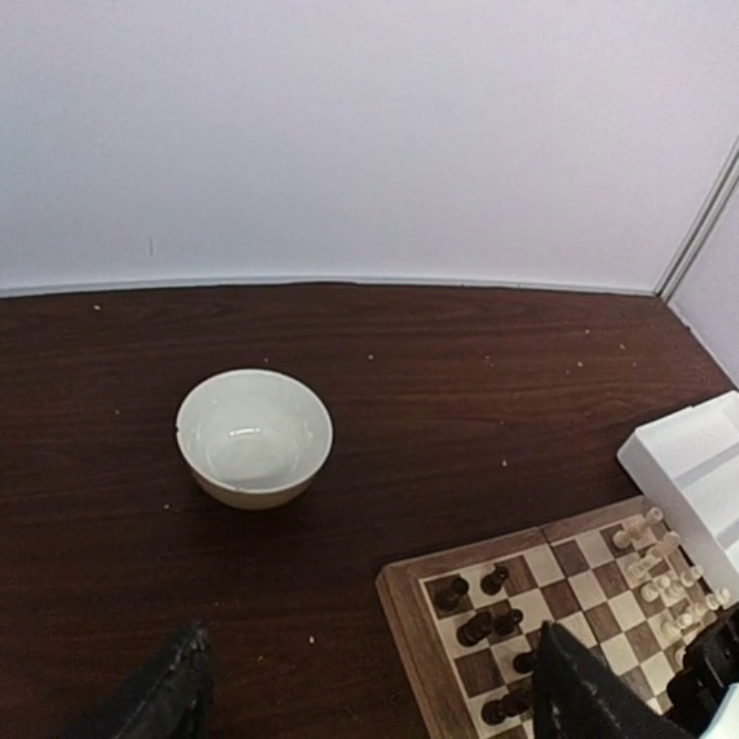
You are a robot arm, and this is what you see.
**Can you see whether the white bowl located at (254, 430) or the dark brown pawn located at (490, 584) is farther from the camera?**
The farther one is the white bowl.

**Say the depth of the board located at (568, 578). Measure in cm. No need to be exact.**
Depth: 38 cm.

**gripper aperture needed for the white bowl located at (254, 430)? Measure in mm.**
About 115 mm, judging by the image.

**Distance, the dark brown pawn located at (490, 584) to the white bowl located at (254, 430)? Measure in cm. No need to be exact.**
Roughly 22 cm in a straight line.

